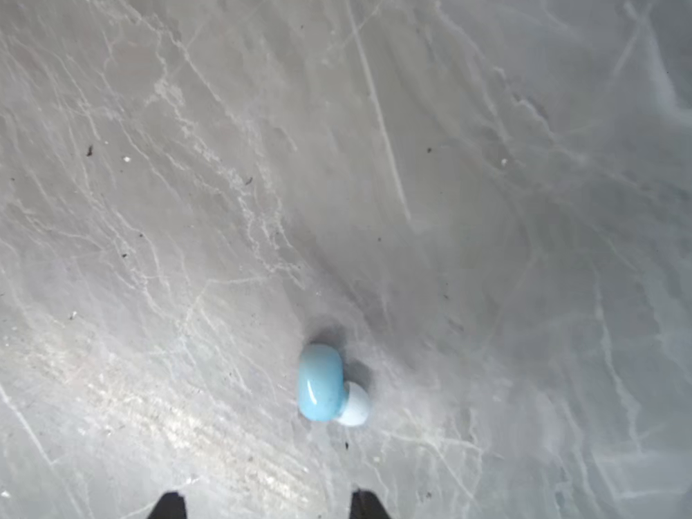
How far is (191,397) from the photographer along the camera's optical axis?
0.493ft

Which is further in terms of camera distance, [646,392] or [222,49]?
[646,392]

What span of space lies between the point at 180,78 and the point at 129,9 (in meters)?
0.025

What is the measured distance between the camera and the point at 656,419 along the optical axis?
160 millimetres

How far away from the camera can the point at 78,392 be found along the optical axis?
14.7 cm

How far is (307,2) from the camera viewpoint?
136 millimetres

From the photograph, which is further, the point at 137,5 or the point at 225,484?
the point at 225,484

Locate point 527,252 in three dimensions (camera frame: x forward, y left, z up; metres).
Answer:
(0.151, -0.053, 0.002)

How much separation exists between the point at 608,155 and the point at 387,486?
4.57 inches

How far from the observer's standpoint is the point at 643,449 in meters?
0.162

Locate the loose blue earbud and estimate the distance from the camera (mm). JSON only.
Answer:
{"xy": [322, 382], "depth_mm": 138}

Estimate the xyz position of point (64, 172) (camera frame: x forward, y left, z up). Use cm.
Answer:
(13.7, 9.1, 2.6)

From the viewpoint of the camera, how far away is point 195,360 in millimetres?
149

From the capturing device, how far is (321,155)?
0.142 meters

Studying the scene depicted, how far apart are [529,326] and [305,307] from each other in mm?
68

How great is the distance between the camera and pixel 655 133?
148 millimetres

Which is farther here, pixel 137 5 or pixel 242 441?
pixel 242 441

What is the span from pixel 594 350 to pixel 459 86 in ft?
0.279
